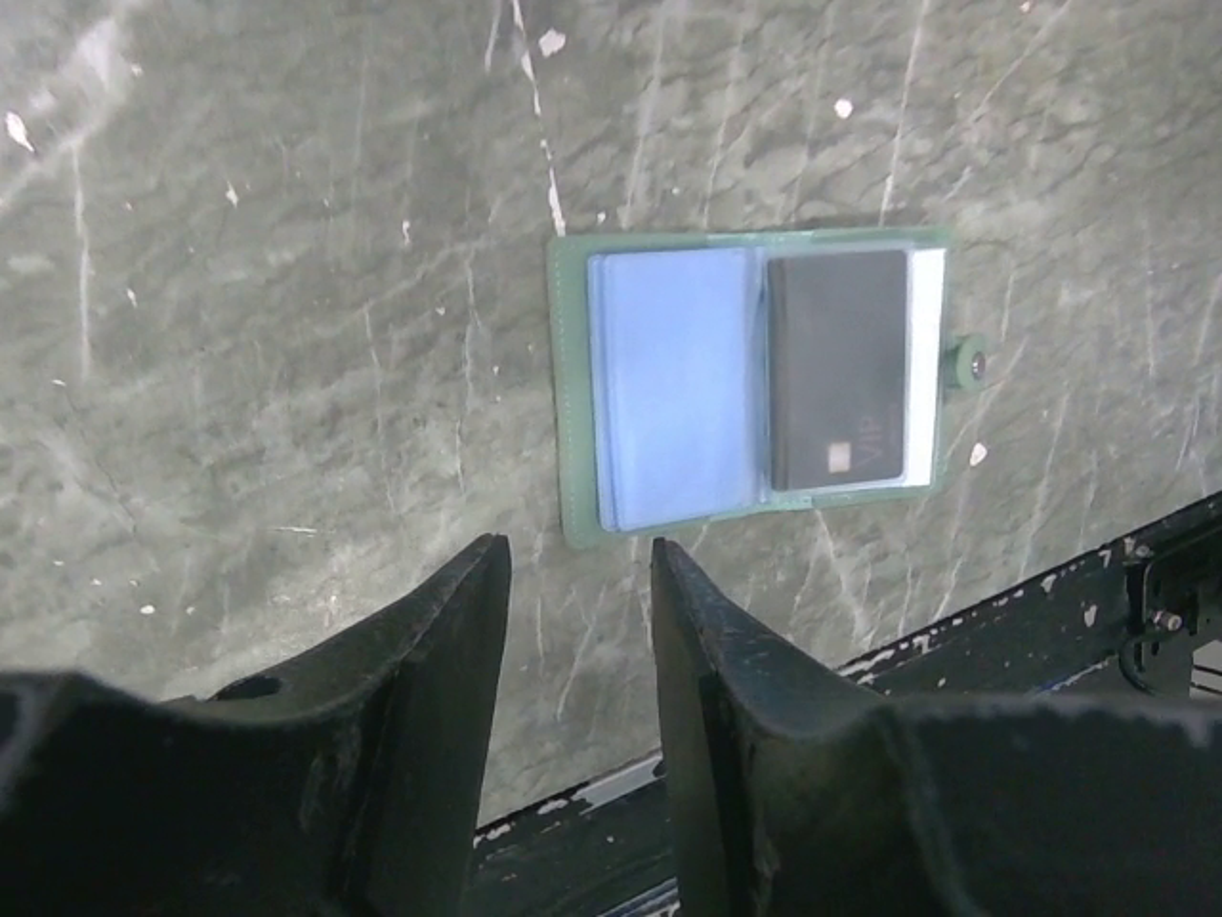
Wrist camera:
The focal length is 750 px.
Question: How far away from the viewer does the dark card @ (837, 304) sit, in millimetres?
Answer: 269mm

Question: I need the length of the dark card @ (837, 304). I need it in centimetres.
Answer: 8.6cm

